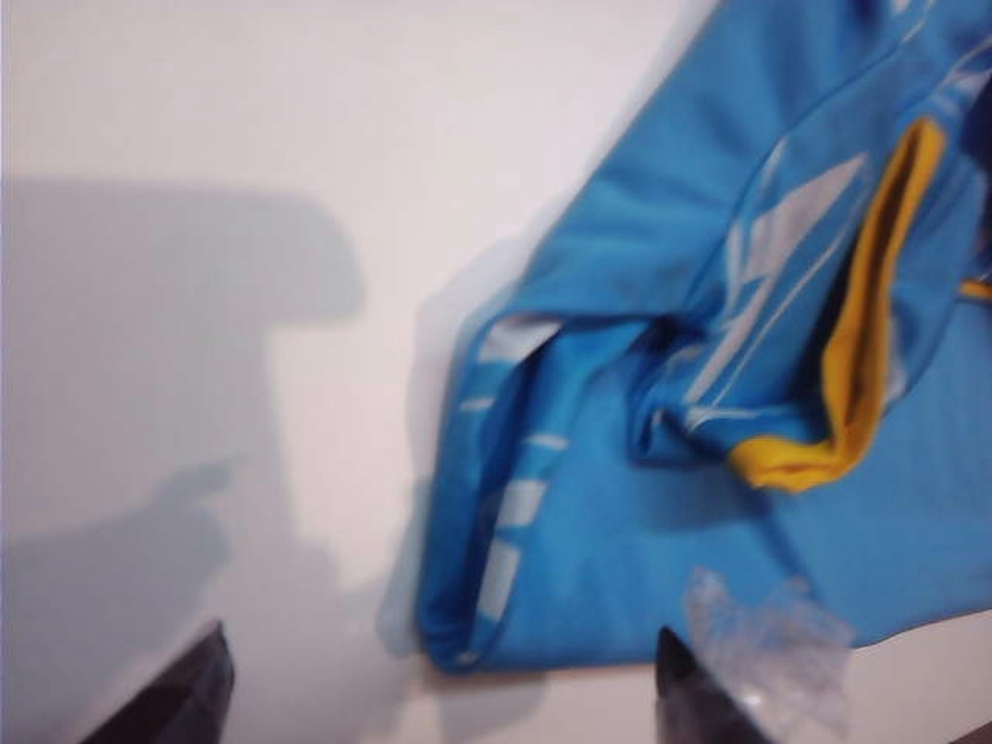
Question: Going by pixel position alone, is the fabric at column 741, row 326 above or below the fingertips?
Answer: above

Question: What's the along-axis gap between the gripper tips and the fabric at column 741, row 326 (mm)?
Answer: ~120 millimetres

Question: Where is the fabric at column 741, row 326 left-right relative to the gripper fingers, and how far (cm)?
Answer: right 7.5 centimetres

